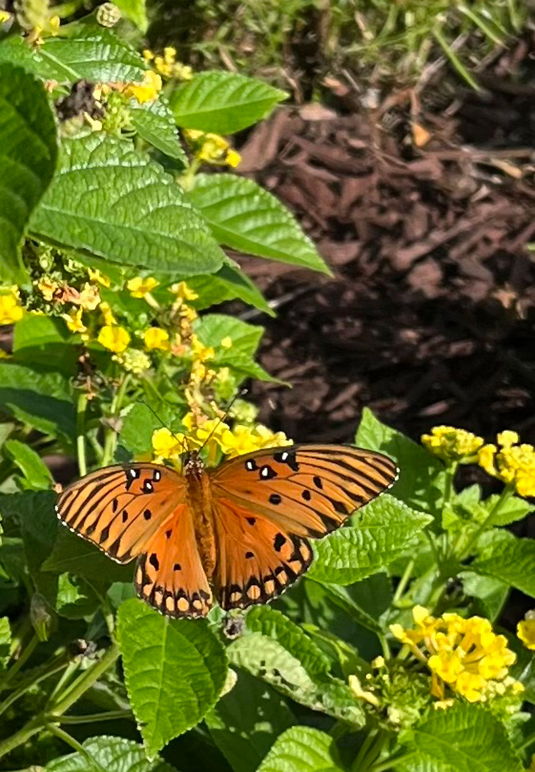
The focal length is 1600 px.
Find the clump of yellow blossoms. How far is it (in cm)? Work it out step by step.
Pixel: (460, 654)
Endpoints: (392, 625), (522, 689)
Size in pixels = √((522 - 392)² + (689 - 625)²) = 145 px
Actual size ≈ 3.3 cm
Depth = focal length · actual size / size in pixels = 1600 · 3.3 / 145 = 36.4 cm
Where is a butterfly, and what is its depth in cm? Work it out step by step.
Pixel: (223, 521)
Endpoints: (72, 530), (394, 479)
Size in pixels = √((394 - 72)² + (530 - 479)²) = 326 px
Actual size ≈ 7.1 cm
Depth = focal length · actual size / size in pixels = 1600 · 7.1 / 326 = 34.8 cm
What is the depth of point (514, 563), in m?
0.415
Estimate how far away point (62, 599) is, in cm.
36.5
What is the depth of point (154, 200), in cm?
27.0
